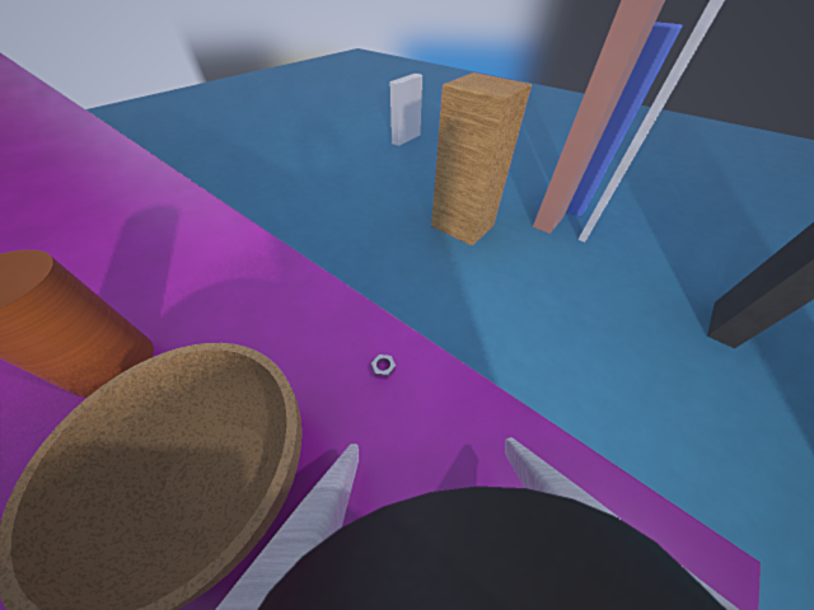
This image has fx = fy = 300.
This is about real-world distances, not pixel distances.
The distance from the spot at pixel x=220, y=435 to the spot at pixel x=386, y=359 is 3.8 in.
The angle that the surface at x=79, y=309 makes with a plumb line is 0°.
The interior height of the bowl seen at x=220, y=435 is 1.6 in.
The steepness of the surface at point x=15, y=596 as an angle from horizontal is 1°.
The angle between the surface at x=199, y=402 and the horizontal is 51°.
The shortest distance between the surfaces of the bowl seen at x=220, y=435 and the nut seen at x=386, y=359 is 1.9 in.
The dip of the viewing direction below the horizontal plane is 50°.
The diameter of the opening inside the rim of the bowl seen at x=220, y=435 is 3.6 in.
